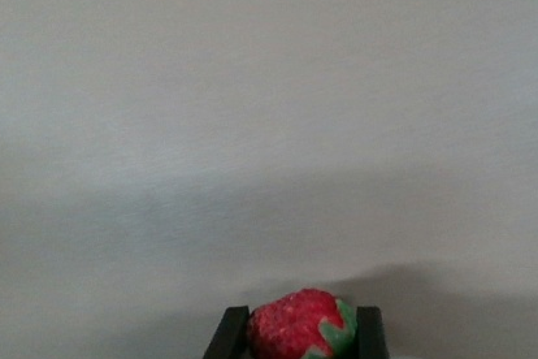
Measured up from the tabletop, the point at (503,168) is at 0 mm.
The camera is 180 mm above the tabletop.
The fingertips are 21 mm off the tabletop.
